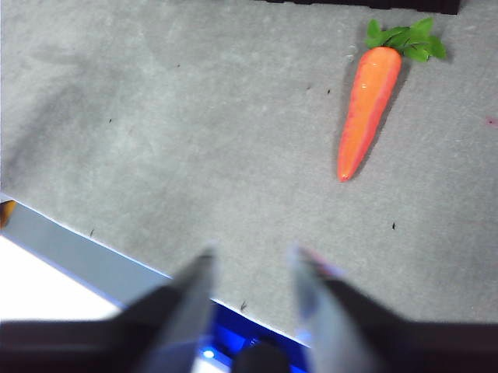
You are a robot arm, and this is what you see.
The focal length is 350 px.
**Question:** Lateral shift needed to align the end effector with the carrot near (379, 66)?
**Answer:** 122 mm to the right.

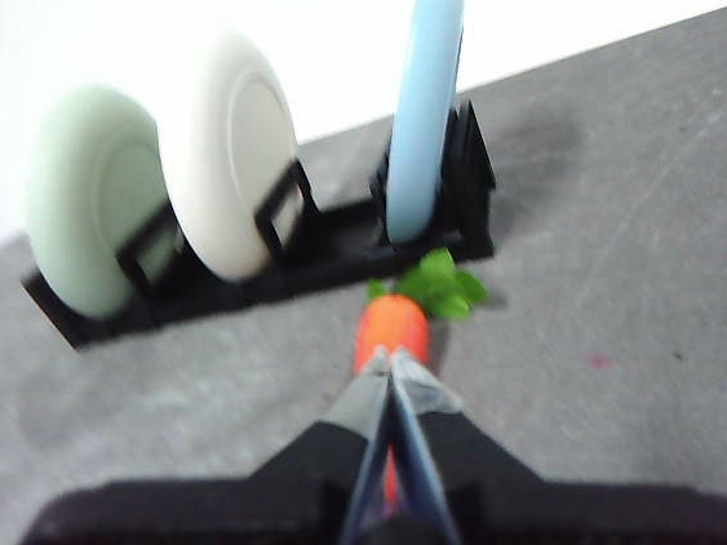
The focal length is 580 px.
**Question:** Lateral shift needed to align the end effector with the blue plate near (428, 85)?
**Answer:** 22 mm to the right.

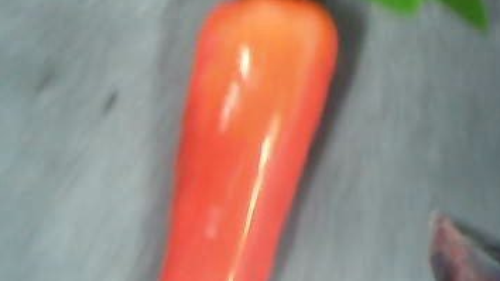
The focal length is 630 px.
**Question:** Lateral shift needed to align the end effector with the carrot near (266, 48)?
**Answer:** 14 mm to the right.

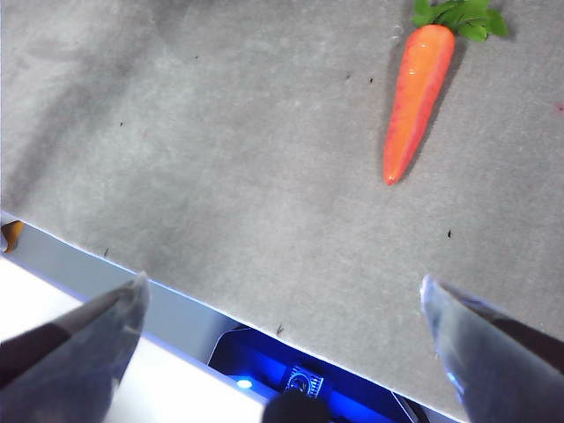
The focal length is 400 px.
**Question:** Lateral shift needed to align the end effector with the carrot near (467, 18)?
**Answer:** 153 mm to the right.

